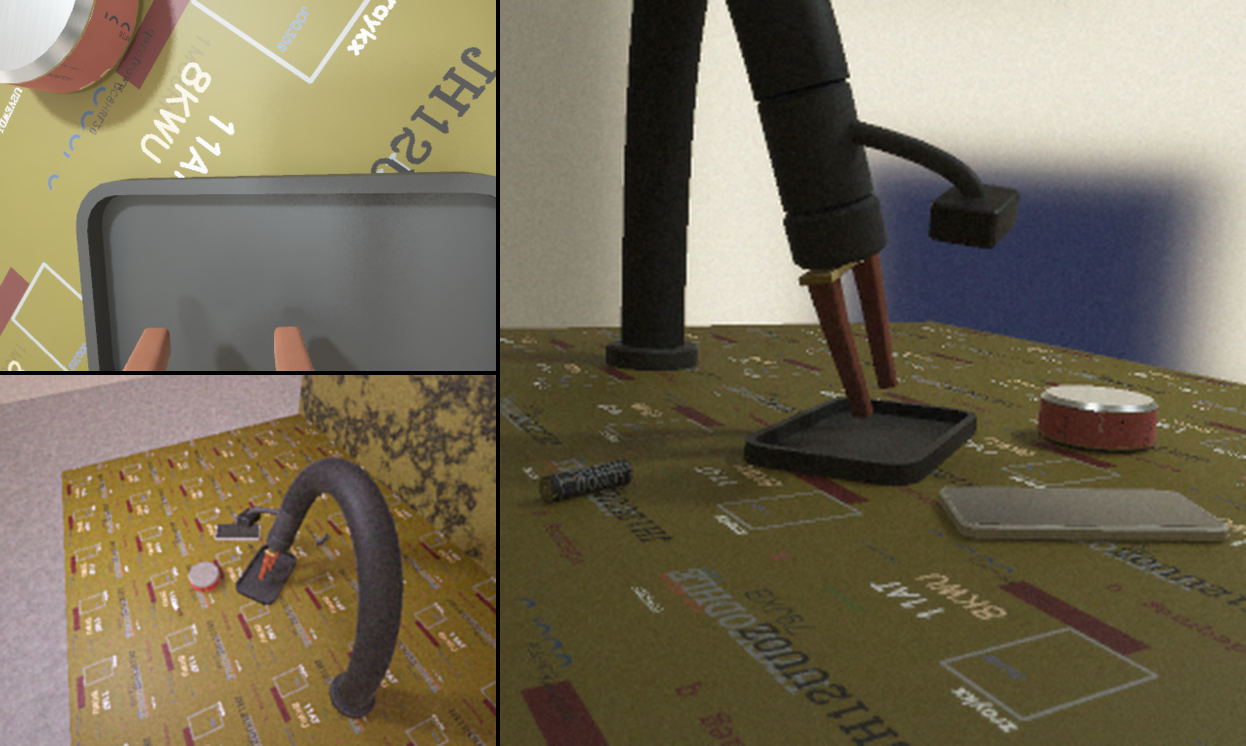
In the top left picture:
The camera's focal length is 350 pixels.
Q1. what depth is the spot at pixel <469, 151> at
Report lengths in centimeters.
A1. 12.9 centimeters.

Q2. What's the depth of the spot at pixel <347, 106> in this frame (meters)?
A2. 0.139 meters.

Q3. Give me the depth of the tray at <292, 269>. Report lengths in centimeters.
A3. 14.9 centimeters.

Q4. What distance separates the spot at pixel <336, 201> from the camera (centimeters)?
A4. 14.1 centimeters.

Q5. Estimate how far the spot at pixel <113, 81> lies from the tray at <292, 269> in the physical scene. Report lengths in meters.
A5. 0.121 meters.

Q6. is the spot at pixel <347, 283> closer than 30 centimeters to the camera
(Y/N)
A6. Y.

